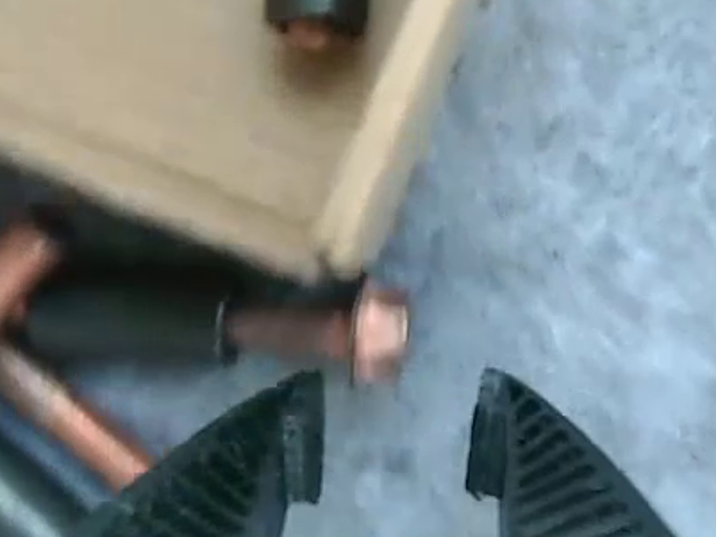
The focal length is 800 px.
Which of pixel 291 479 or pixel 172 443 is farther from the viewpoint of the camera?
pixel 172 443

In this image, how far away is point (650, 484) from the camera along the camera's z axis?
141mm

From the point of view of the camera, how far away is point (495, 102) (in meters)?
0.14

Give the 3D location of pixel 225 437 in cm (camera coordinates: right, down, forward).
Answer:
(-1.8, 2.3, 10.8)

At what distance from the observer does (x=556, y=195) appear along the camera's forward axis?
0.463ft

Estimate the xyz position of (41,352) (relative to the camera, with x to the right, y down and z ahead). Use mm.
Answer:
(-55, 15, 144)

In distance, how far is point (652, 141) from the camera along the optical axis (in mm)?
139

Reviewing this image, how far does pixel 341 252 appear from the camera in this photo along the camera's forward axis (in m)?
0.10

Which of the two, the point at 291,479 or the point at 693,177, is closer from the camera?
the point at 291,479

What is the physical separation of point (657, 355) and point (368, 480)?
56mm

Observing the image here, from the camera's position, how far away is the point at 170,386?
0.15 metres

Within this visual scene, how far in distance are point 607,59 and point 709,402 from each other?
0.06 metres

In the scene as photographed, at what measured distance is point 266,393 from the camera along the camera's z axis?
117 millimetres

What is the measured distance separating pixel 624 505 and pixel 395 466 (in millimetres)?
57

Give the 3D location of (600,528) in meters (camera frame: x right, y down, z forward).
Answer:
(0.028, 0.030, 0.092)

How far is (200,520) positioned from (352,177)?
4.3 centimetres

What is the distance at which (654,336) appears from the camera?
14.0 cm

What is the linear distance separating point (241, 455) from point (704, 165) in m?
0.09

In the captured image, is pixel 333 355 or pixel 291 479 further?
pixel 333 355

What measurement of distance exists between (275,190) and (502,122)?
0.04 meters

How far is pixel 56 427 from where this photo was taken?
0.15 metres
